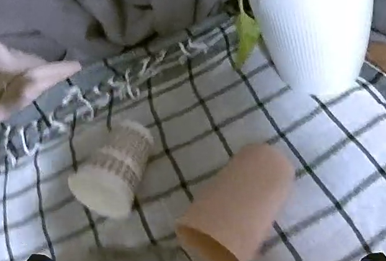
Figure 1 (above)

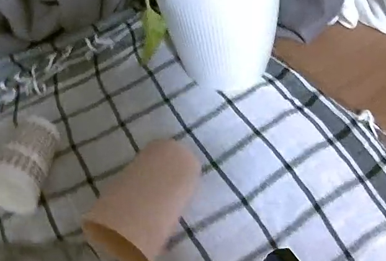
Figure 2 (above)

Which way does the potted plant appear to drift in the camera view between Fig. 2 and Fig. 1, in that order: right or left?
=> right
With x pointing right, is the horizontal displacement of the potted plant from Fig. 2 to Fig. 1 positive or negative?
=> positive
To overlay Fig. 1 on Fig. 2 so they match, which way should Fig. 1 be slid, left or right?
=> left
